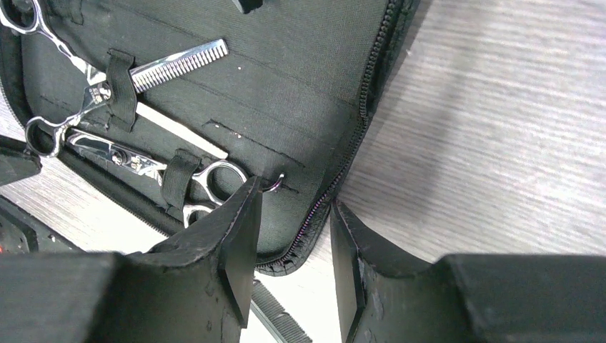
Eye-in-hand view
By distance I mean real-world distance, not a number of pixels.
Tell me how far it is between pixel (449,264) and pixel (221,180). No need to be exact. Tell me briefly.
As the crow flies, pixel (449,264) to pixel (221,180) is 147 millimeters.
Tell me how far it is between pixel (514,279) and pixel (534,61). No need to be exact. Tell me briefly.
As the crow flies, pixel (514,279) to pixel (534,61) is 98 millimeters.
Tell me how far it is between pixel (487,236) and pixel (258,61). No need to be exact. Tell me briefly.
As the crow flies, pixel (487,236) to pixel (258,61) is 122 millimeters.
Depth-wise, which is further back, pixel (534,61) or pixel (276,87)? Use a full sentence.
Seen from the camera, of pixel (534,61) and pixel (276,87) the further one is pixel (276,87).
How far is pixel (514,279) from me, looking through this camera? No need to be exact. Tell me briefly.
The camera sees pixel (514,279) at a depth of 33 millimeters.
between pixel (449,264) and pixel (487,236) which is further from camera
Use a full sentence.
Comparing pixel (449,264) with pixel (487,236), the object at greater depth is pixel (487,236).
